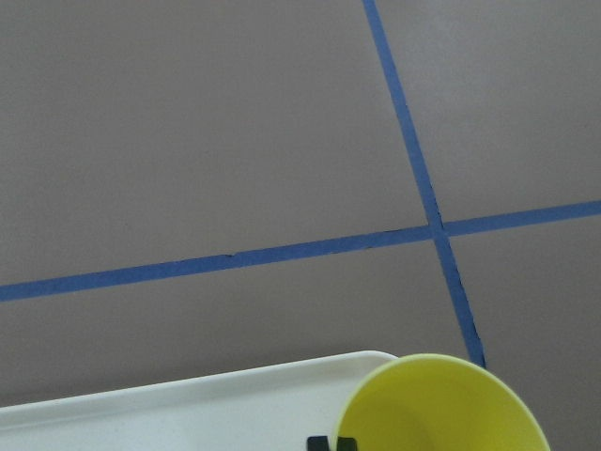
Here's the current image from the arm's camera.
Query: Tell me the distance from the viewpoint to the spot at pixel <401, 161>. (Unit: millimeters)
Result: The camera is 303 millimeters from the spot at pixel <401, 161>.
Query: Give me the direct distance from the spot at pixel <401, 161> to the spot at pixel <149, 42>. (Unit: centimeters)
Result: About 21.1 centimeters, straight-line.
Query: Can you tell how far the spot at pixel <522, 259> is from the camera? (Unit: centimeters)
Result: Close to 27.8 centimeters.
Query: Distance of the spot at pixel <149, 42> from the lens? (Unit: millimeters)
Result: About 334 millimeters.
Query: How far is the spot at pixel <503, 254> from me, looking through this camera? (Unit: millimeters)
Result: About 279 millimeters from the camera.
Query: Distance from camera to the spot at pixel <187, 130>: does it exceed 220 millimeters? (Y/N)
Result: Y
